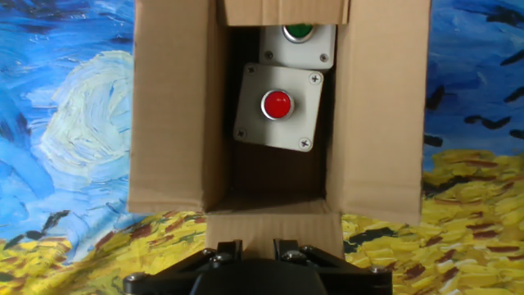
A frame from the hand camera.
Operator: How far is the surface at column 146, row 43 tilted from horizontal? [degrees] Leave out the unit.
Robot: 17
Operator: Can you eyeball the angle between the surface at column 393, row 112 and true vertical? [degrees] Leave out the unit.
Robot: 57
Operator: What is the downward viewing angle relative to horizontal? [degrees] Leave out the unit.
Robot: 86
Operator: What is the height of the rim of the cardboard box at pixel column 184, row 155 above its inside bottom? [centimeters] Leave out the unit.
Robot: 16
